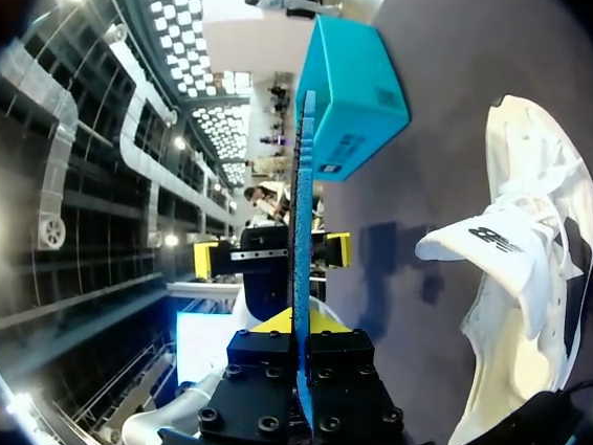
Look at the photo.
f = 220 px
Query: Let me check the distance from the spot at pixel (118,240) to the spot at pixel (178,223). Use m.
Result: 2.71 m
Query: Can you tell me which is farther away, the spot at pixel (348,219) or the spot at pixel (213,176)?
Result: The spot at pixel (213,176)
Query: how far apart the spot at pixel (219,184) and the spot at pixel (348,219)
Use m.
Result: 8.06 m
Query: How much depth separates the spot at pixel (329,284) from the spot at pixel (219,184)? Use m.
Result: 7.13 m
Query: is the spot at pixel (178,223) further away than 3 m from cam
Result: Yep
Query: depth check: the spot at pixel (118,240) beyond the spot at pixel (365,43)?
Result: Yep
Query: Distance of the spot at pixel (213,176) relative to the spot at pixel (329,284)? Use m.
Result: 8.06 m
